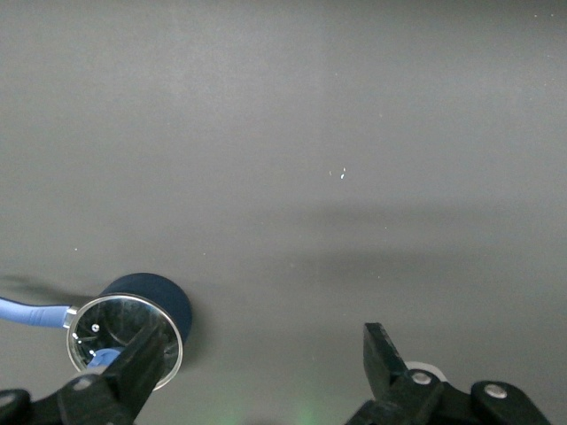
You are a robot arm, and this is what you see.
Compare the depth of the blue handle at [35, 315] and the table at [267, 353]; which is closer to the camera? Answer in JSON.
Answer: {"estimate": "blue handle"}
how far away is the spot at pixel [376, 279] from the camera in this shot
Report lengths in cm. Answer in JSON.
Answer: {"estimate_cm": 57.6}
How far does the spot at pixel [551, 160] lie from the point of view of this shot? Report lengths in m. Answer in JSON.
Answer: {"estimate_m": 0.524}
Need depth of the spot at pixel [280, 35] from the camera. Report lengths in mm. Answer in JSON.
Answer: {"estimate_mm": 474}
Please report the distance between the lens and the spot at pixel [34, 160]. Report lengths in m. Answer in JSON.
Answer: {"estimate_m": 0.517}
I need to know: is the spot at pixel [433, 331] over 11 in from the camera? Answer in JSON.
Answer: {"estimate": true}
